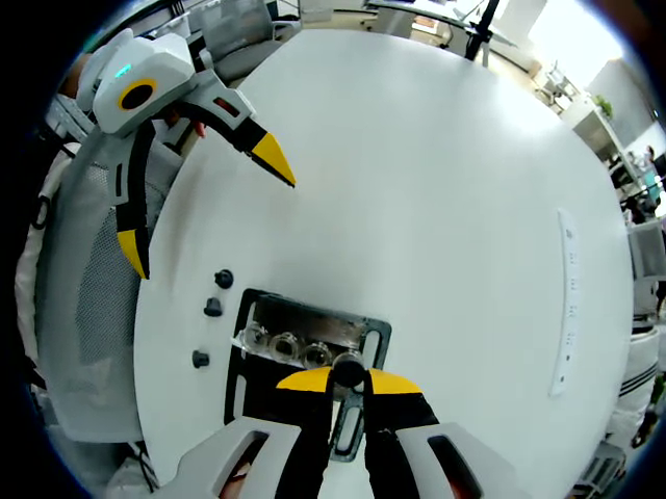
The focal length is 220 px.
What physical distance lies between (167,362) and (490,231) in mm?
408

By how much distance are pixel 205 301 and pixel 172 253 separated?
7.8 centimetres

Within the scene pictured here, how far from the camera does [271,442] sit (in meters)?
0.04

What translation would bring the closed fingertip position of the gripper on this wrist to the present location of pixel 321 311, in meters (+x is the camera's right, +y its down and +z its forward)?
(-0.021, -0.029, 0.029)

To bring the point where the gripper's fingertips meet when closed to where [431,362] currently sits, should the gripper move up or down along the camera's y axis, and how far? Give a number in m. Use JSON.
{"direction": "down", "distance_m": 0.033}

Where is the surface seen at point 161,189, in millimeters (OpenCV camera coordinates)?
(-257, -106, 216)

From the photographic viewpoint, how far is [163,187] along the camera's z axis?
21.8cm

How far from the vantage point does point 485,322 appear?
7.76 inches

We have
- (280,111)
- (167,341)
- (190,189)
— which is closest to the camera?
(167,341)

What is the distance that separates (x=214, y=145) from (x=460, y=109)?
37.7cm

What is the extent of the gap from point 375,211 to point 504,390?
0.861 feet

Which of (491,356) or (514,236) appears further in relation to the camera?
(514,236)

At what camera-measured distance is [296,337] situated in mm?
146

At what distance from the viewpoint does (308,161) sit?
0.22 metres

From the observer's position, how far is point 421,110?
0.25 m

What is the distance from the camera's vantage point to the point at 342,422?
0.553 ft

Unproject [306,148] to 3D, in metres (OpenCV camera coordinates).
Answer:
(-0.045, -0.135, 0.226)

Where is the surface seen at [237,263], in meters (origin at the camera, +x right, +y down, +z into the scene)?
(-0.105, -0.001, 0.199)

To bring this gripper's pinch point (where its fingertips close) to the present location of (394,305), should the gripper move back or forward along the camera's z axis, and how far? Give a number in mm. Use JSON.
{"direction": "forward", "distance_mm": 72}

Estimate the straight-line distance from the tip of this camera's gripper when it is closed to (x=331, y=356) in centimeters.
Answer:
2.0

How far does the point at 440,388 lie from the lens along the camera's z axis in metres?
0.18

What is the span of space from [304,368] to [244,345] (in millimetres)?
45

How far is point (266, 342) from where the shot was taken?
13.9 centimetres

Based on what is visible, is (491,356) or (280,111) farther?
(280,111)

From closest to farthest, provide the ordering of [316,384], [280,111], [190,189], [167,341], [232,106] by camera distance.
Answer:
[316,384]
[232,106]
[167,341]
[190,189]
[280,111]

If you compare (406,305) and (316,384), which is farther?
(406,305)

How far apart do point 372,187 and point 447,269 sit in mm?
115
